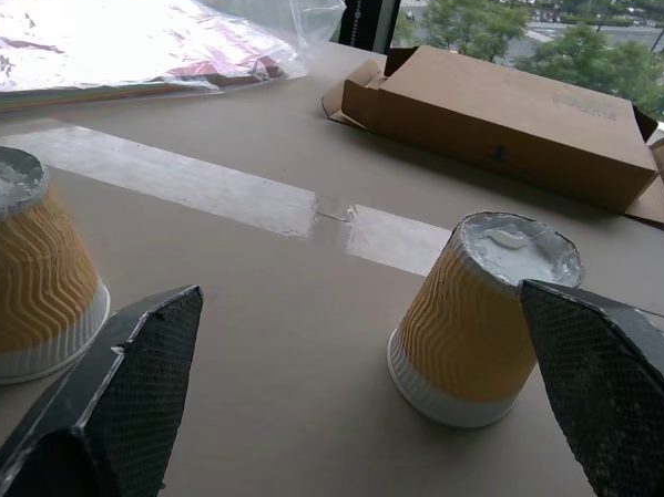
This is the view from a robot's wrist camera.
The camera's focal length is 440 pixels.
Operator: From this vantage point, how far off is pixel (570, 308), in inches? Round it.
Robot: around 3 inches
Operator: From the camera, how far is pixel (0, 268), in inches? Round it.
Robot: around 6 inches
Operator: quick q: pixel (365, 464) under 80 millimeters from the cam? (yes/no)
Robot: no
